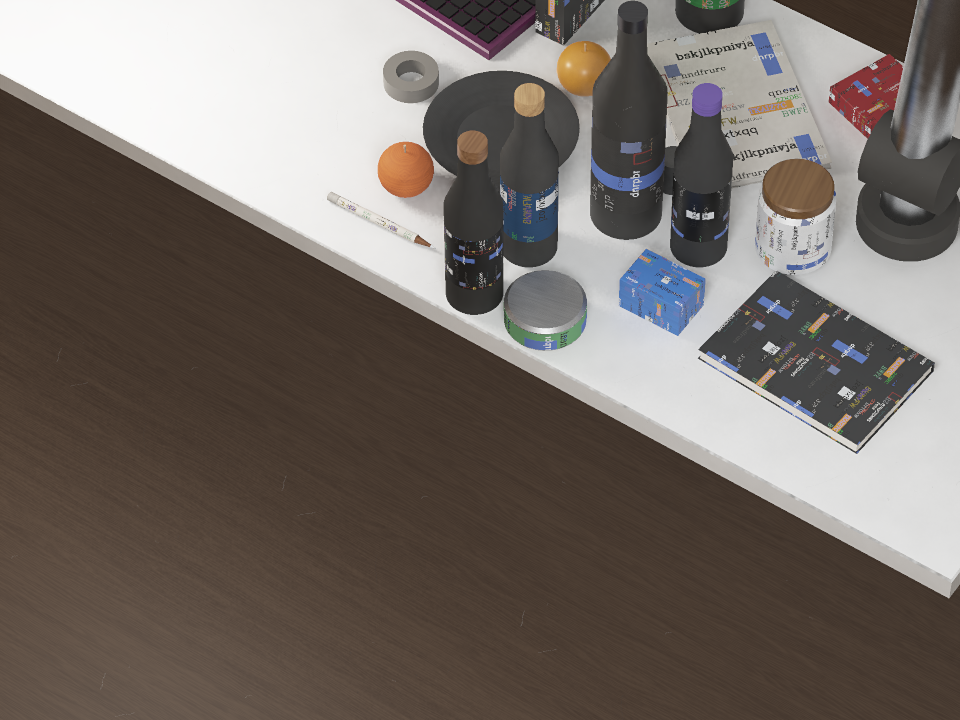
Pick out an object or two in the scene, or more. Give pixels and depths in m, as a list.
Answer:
- jar (795, 217): 3.747 m

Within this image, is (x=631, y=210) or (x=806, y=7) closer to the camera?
(x=631, y=210)

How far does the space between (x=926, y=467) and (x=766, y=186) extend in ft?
1.104

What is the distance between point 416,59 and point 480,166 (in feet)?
1.260

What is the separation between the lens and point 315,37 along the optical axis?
403.9 cm

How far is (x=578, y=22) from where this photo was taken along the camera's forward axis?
4034mm

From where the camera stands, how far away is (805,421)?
369.7 cm

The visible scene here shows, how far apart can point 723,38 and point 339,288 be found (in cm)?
78.1

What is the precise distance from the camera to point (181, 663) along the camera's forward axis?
4.254m

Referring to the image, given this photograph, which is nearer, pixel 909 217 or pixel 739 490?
pixel 909 217

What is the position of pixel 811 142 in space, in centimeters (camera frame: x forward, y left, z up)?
(392.2, -35.3, 23.1)

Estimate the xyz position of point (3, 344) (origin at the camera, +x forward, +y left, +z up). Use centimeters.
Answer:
(455.6, 58.9, 1.9)

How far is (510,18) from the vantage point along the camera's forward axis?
4.031 meters

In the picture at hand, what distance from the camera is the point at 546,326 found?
12.247ft

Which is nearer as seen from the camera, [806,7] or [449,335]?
[449,335]

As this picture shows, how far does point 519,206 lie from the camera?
147.89 inches

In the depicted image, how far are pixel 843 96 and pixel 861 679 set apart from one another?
2.339 feet

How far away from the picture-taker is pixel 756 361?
372.8cm
